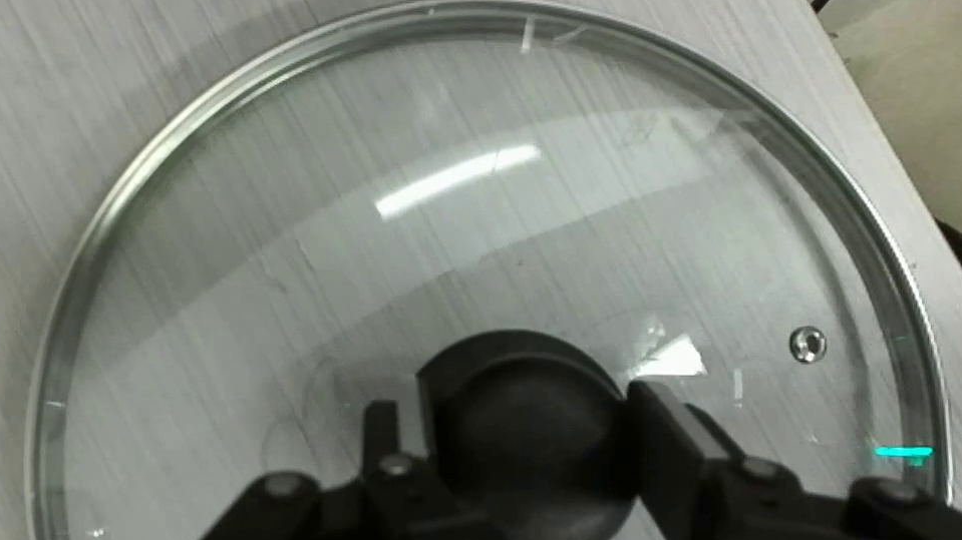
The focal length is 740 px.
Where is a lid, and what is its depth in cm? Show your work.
Position in the image: (482, 164)
Edges: (37, 375), (872, 211)
Span in the image = √((872 − 37)² + (375 − 211)²) = 851 px
Real span ≈ 24.7 cm
Distance = focal length × real span / span in the image = 740 × 24.7 / 851 = 21.5 cm
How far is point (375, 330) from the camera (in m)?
0.218
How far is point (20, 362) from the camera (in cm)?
21.5
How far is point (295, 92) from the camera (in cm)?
22.1
